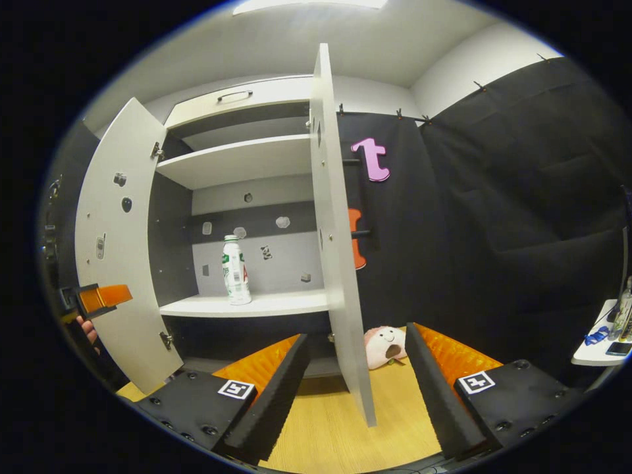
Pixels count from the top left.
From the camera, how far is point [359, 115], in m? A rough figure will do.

1.13

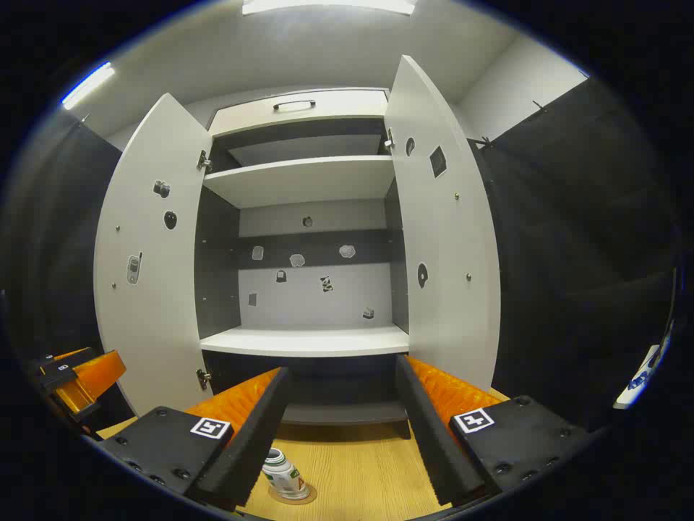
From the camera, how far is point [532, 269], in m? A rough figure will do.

0.90

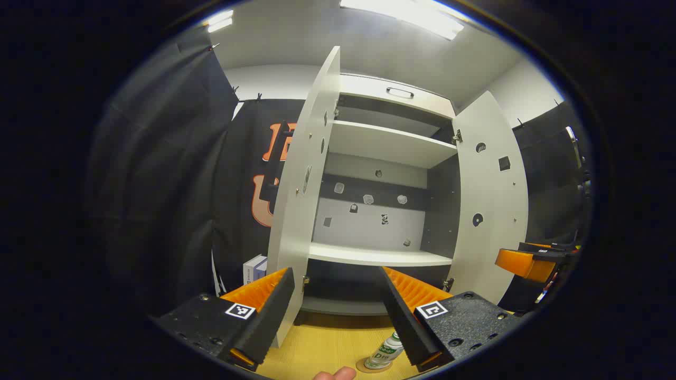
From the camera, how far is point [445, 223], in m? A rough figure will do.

0.53

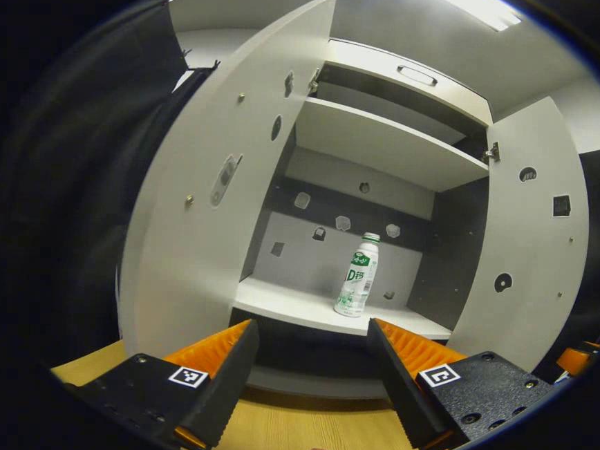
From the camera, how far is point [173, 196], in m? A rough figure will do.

0.13

